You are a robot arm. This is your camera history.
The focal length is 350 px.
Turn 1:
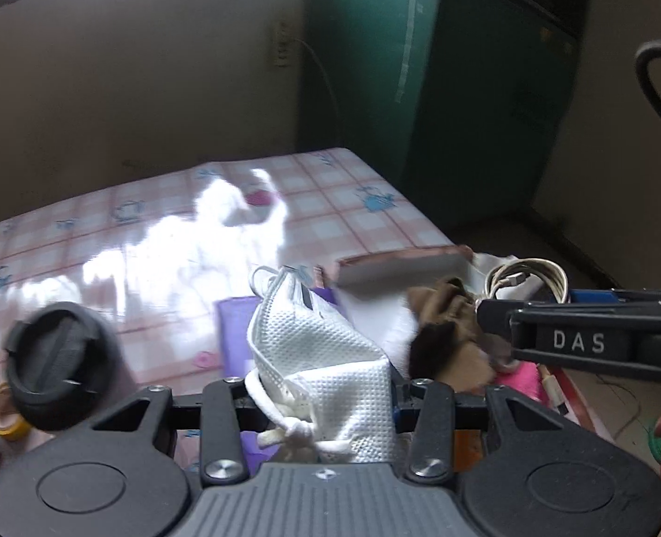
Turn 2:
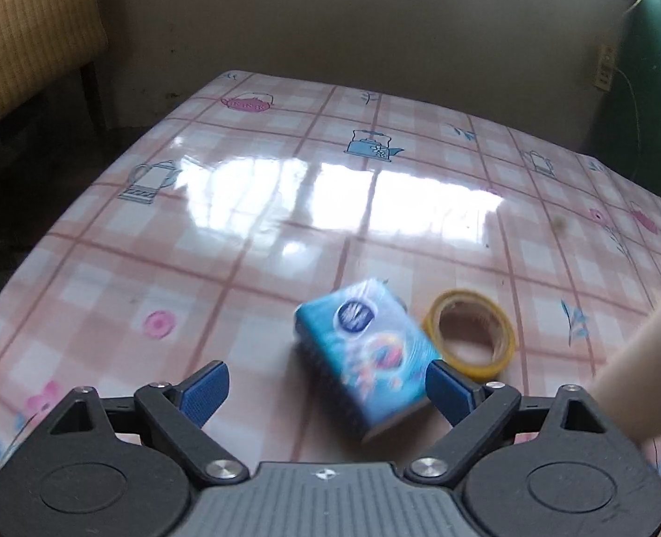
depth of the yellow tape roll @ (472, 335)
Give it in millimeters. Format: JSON {"result_mm": 199}
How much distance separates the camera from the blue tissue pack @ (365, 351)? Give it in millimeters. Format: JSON {"result_mm": 160}
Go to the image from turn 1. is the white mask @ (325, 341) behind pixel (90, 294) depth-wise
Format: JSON {"result": false}
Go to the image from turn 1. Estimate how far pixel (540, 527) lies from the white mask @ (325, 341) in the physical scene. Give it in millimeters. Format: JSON {"result_mm": 88}
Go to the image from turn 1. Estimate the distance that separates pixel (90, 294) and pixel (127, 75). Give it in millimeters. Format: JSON {"result_mm": 821}
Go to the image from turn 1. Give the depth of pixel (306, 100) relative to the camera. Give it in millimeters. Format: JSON {"result_mm": 1095}
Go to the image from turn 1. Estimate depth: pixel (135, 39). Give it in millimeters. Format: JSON {"result_mm": 721}
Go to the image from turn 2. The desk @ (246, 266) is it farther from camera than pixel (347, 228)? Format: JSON {"result": false}
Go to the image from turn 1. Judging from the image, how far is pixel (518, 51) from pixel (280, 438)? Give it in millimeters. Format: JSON {"result_mm": 1015}
